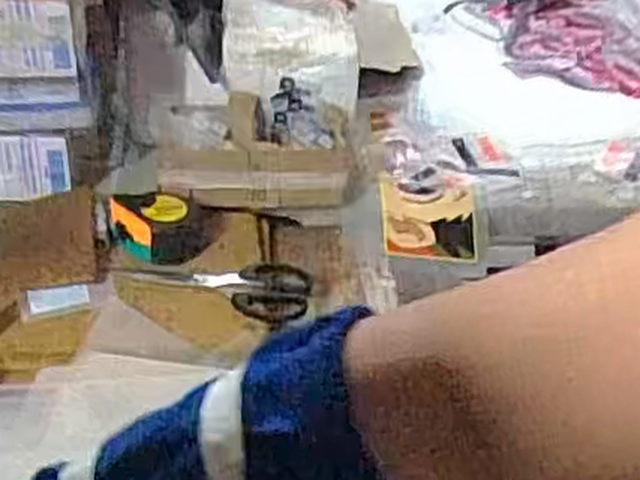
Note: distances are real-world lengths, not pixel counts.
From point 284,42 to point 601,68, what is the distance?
1.455 ft

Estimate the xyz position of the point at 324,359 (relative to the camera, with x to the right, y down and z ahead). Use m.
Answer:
(0.001, 0.043, 0.343)

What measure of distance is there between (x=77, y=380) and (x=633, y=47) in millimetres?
855

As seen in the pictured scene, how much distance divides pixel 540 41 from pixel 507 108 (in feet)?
0.336

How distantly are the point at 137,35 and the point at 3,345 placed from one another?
0.326 metres

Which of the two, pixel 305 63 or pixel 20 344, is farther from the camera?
pixel 305 63

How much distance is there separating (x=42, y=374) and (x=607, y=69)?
794mm

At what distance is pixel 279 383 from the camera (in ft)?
1.121

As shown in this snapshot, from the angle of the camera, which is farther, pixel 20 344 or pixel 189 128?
pixel 189 128

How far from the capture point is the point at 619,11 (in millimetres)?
1333

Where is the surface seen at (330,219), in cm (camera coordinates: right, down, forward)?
(0.9, -2.0, 94.5)

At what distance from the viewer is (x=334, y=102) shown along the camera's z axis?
0.974 meters

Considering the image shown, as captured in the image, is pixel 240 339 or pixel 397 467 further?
pixel 240 339

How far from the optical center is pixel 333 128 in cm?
98.1

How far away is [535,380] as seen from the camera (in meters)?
0.306

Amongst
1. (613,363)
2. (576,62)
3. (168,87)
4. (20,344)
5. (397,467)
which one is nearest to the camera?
(613,363)

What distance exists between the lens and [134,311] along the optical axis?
2.611ft

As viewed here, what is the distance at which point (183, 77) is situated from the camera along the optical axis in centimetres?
94.1

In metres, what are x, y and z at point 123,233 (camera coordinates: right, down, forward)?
(-0.180, -0.006, 0.854)

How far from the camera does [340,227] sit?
0.943 m

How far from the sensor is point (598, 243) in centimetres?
31.6

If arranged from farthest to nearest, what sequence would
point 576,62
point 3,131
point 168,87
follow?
1. point 576,62
2. point 168,87
3. point 3,131

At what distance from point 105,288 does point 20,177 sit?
15.4 cm
